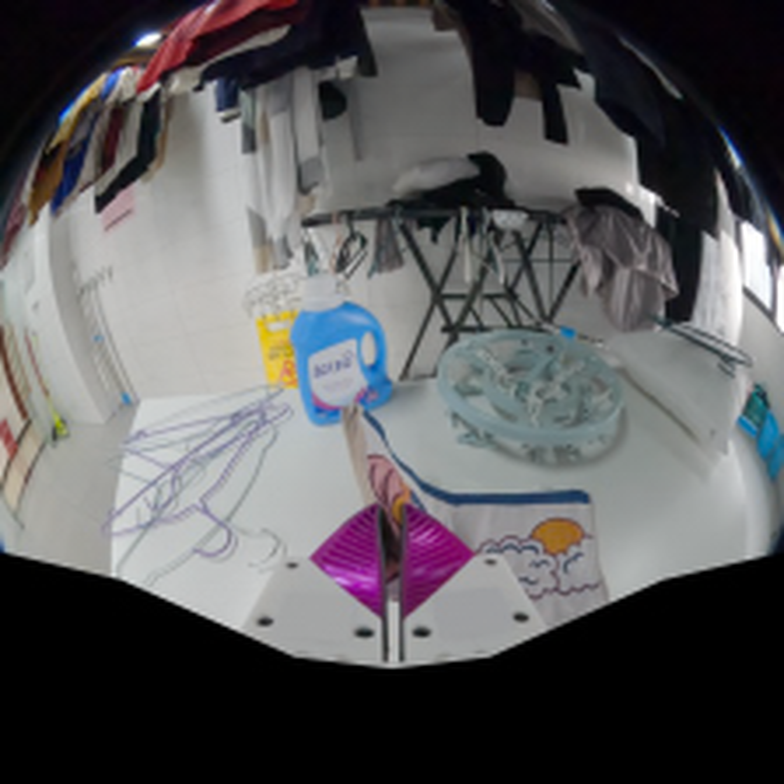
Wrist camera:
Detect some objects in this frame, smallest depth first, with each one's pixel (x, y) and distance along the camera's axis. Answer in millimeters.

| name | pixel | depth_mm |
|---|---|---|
| blue detergent bottle | [327, 334] | 427 |
| gray cloth | [624, 260] | 778 |
| black garment | [589, 197] | 957 |
| gray cloth | [386, 246] | 1101 |
| yellow packet | [274, 330] | 1392 |
| black folding drying rack | [512, 313] | 1528 |

